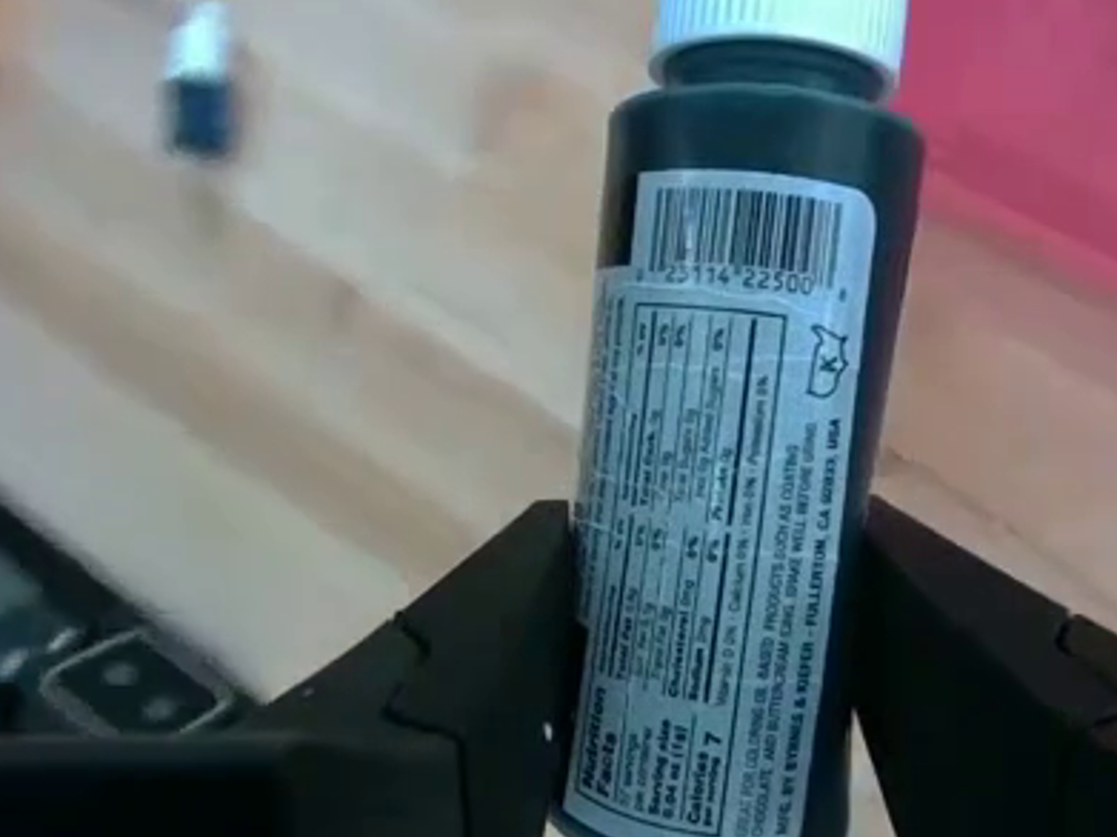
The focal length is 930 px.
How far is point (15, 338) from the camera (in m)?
0.345
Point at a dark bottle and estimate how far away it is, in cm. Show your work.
Position in the image: (741, 427)
Edges: (591, 366), (886, 396)
Size in the image = √((886 − 591)² + (396 − 366)²) = 297 px
Physical size ≈ 2.9 cm
Distance = focal length × physical size / size in the image = 930 × 2.9 / 297 = 9.1 cm
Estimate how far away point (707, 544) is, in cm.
8.5
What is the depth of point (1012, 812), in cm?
6.5
